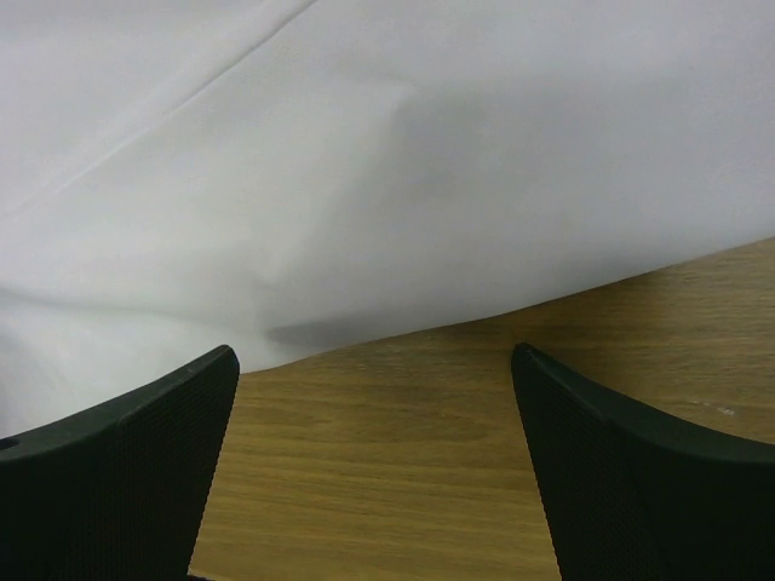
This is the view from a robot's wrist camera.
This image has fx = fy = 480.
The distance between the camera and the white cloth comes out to 0.157 m.
